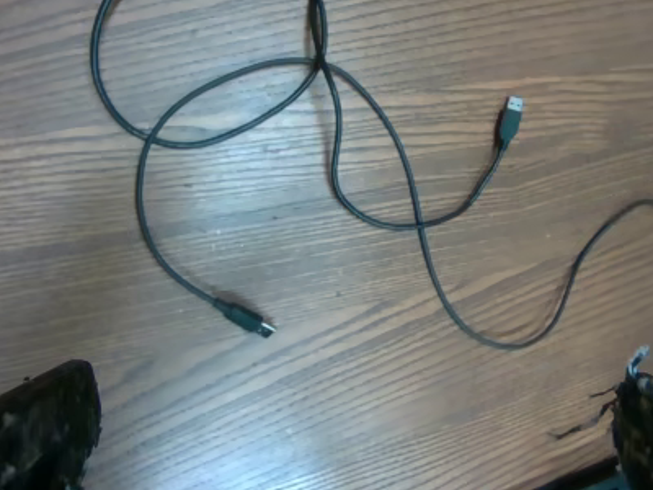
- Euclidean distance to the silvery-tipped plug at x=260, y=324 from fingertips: 30.9 centimeters
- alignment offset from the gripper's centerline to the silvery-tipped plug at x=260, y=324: left: 7.6 centimeters, then down: 17.7 centimeters
